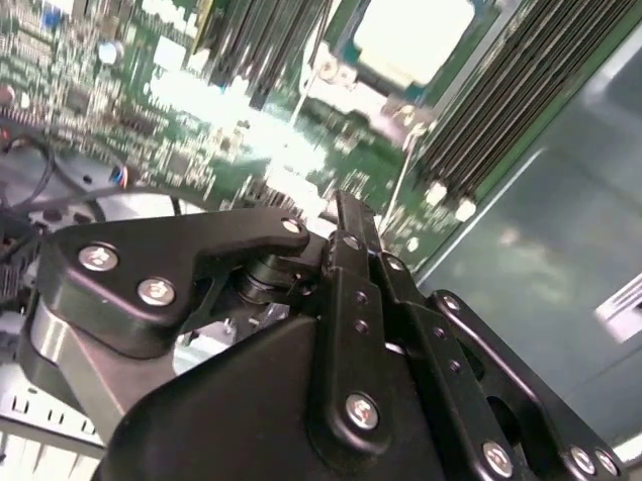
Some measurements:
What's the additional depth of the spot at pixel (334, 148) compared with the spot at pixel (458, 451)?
0.154 m
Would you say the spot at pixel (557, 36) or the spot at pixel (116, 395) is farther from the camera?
The spot at pixel (557, 36)
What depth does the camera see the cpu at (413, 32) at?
0.181 m
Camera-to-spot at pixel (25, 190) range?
0.241 m
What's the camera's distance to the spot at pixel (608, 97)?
0.187 m
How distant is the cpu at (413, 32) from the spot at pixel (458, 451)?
0.174 m
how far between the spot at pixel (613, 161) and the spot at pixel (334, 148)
0.129 m
